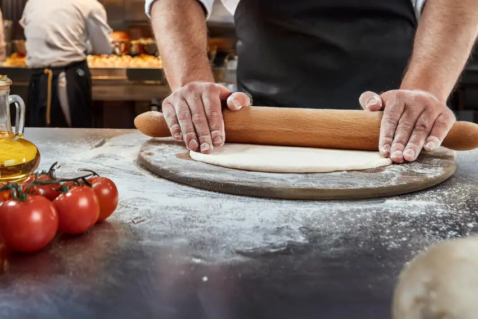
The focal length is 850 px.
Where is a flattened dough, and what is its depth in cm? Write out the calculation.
Location: (290, 158)
Edges: (190, 155), (390, 162)
Apparent size = √((390 - 190)² + (162 - 155)²) = 200 px
Real size ≈ 24.2 cm
Distance = focal length · real size / apparent size = 850 · 24.2 / 200 = 102.8 cm
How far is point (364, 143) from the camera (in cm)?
104.5
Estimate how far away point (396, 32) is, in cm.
119.4
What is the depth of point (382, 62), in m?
1.196
